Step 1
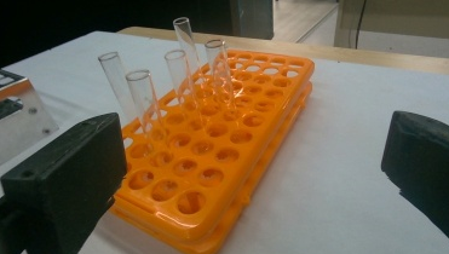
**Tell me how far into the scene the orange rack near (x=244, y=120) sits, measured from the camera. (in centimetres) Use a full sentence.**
In this image, the depth of the orange rack near (x=244, y=120) is roughly 23.0 centimeters.

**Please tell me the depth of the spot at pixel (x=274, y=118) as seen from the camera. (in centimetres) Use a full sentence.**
From the lens, the spot at pixel (x=274, y=118) is about 22.5 centimeters away.

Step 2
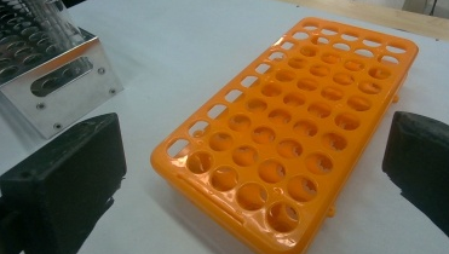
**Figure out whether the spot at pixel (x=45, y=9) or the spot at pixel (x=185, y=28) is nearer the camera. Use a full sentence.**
Of the spot at pixel (x=185, y=28) and the spot at pixel (x=45, y=9), the lower depth value goes to the spot at pixel (x=45, y=9).

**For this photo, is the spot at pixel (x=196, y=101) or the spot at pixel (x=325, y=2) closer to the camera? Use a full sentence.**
In the comparison between the spot at pixel (x=196, y=101) and the spot at pixel (x=325, y=2), the closer to the camera is the spot at pixel (x=196, y=101).

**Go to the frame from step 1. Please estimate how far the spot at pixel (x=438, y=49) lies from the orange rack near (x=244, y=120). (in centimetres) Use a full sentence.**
The estimated distance from the orange rack near (x=244, y=120) to the spot at pixel (x=438, y=49) is 211.2 centimeters.

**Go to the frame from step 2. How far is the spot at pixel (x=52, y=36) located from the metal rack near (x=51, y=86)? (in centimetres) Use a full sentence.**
The segment joining the spot at pixel (x=52, y=36) and the metal rack near (x=51, y=86) has a length of 5.9 centimeters.

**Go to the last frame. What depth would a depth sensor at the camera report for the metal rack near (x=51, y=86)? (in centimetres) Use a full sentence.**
Judging by eye, the metal rack near (x=51, y=86) is 27.5 centimeters from the camera.

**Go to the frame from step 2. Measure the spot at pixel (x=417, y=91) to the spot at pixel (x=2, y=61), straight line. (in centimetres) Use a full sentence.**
The distance of the spot at pixel (x=417, y=91) from the spot at pixel (x=2, y=61) is about 42.8 centimeters.

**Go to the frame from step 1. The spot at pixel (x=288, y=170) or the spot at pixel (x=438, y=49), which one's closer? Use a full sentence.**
Of the spot at pixel (x=438, y=49) and the spot at pixel (x=288, y=170), the one in front from the camera's view is the spot at pixel (x=288, y=170).

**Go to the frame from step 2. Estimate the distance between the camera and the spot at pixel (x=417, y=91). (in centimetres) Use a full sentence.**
The distance from the camera to the spot at pixel (x=417, y=91) comes out to 26.7 centimeters.

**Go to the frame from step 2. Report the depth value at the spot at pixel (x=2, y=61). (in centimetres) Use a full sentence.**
The estimated depth of the spot at pixel (x=2, y=61) from the camera is 26.9 centimeters.

